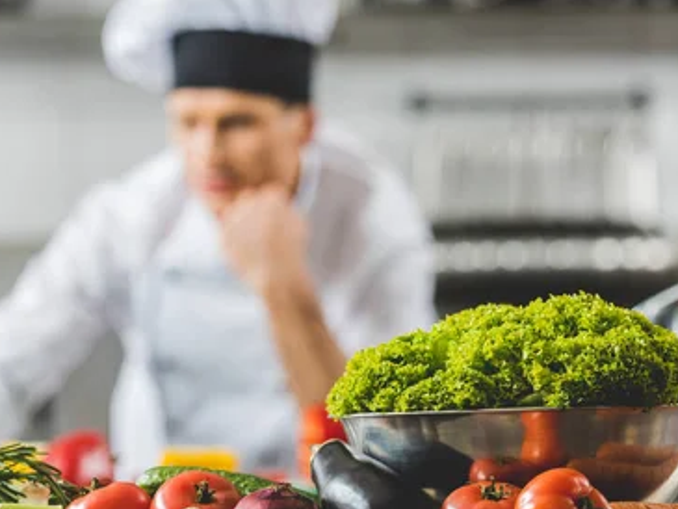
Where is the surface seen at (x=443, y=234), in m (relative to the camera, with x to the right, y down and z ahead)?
(0.33, -0.06, 4.50)

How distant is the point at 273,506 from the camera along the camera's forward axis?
3.64 feet

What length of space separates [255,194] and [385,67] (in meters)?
1.40

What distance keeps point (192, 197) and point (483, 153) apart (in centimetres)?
112

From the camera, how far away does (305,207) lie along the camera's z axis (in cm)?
403

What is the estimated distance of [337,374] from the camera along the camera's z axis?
3.22 metres

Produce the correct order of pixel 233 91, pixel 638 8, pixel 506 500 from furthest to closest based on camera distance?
1. pixel 638 8
2. pixel 233 91
3. pixel 506 500

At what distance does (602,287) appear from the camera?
14.5 feet

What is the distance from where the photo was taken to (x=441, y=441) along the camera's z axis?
1.15 m

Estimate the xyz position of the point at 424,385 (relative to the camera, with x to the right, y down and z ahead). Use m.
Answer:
(0.07, 0.11, 1.16)

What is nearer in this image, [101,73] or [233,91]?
[233,91]

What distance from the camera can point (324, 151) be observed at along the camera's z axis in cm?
409

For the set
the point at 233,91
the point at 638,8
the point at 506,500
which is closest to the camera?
the point at 506,500

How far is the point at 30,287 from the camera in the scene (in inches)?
149

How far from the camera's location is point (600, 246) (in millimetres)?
4410

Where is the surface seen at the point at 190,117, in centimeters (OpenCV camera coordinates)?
(-37, -34, 349)

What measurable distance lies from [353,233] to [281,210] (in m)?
0.49

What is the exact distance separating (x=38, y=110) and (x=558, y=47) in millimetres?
1819

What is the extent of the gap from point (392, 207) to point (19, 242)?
1.48m

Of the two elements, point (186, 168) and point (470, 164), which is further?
point (470, 164)

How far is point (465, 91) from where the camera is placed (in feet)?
15.9

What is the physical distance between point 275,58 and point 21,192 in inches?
68.6

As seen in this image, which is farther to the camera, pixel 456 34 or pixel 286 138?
pixel 456 34
